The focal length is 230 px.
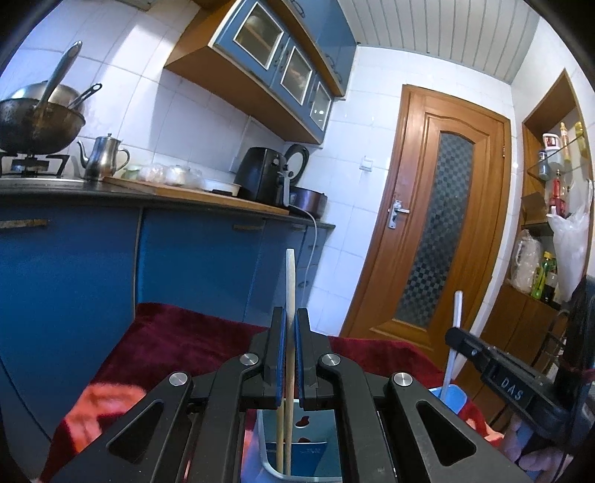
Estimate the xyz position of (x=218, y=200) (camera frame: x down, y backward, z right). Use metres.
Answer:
(-0.135, -0.549, -0.187)

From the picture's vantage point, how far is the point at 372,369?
35.0 cm

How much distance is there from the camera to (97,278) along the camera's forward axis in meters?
0.319

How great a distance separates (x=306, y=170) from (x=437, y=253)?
104.3cm

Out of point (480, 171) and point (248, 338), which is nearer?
point (248, 338)

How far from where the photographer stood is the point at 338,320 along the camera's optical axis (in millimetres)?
1517

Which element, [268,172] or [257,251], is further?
[268,172]

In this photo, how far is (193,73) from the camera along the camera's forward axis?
682mm

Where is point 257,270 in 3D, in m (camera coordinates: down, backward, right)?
(0.060, -0.856, -0.132)

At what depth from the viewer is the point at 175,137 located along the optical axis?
32.93 inches

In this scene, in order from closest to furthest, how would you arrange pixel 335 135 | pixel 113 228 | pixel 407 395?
pixel 407 395
pixel 113 228
pixel 335 135

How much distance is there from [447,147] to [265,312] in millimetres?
1481

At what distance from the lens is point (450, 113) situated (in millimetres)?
1052

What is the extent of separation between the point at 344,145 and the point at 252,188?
31.06 inches

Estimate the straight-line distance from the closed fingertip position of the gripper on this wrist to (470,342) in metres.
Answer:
0.156

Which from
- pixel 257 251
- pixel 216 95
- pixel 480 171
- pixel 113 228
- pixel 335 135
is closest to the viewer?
pixel 113 228

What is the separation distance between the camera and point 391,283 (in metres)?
1.335

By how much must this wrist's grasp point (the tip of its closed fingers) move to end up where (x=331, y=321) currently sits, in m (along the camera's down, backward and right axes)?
(0.434, -1.409, 0.275)

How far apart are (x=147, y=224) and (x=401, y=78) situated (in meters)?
1.821

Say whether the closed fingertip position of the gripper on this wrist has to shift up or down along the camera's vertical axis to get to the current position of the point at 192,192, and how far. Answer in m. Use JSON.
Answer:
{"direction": "up", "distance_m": 0.174}

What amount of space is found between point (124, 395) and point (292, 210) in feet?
3.685

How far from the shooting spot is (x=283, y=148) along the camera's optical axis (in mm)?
1579

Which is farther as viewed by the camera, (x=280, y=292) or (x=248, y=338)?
(x=280, y=292)

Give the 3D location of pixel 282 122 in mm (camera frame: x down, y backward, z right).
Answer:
(-774, -1185, -58)

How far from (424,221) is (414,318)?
624mm

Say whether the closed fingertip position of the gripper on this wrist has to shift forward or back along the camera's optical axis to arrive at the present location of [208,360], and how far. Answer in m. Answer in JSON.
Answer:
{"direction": "forward", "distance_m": 0.149}

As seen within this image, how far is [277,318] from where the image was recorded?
0.363 ft
